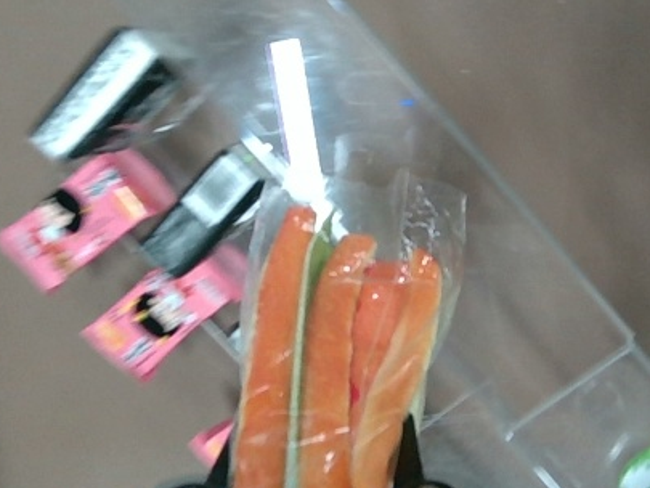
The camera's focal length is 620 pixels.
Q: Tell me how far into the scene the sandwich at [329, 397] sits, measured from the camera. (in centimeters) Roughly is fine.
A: Around 13 cm.
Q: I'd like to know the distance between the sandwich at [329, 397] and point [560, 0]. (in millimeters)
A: Around 353 mm.
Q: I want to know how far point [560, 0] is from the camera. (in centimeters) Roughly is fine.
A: Around 39 cm.
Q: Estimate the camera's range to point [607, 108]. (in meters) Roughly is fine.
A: Around 0.40 m.
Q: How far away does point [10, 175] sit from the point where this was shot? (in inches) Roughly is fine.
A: Around 19 in.
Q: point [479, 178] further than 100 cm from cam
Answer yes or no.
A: No.
